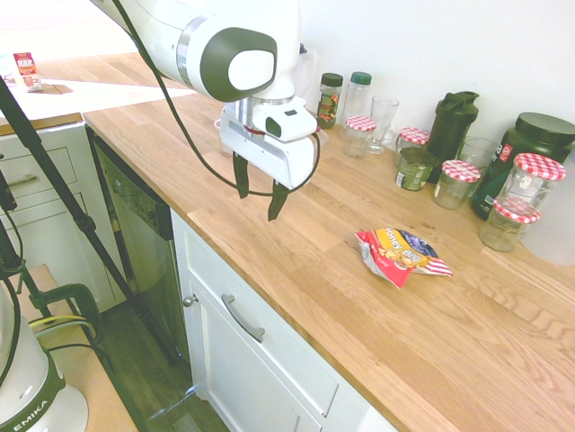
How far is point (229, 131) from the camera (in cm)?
60.3
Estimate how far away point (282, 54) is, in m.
0.456
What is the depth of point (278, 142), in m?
0.504
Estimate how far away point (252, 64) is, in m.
0.409
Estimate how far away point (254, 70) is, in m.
0.415
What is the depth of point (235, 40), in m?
0.385
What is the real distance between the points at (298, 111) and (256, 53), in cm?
12.5
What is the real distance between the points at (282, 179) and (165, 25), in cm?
25.3
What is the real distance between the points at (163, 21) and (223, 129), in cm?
21.1
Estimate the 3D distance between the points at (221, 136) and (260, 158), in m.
0.110
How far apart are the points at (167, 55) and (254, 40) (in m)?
0.113
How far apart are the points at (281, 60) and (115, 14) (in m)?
0.200
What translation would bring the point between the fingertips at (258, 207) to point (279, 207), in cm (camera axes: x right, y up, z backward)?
4.1, -0.1, 4.4
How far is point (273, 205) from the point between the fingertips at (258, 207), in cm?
6.5
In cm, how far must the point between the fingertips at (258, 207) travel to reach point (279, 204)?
6.5
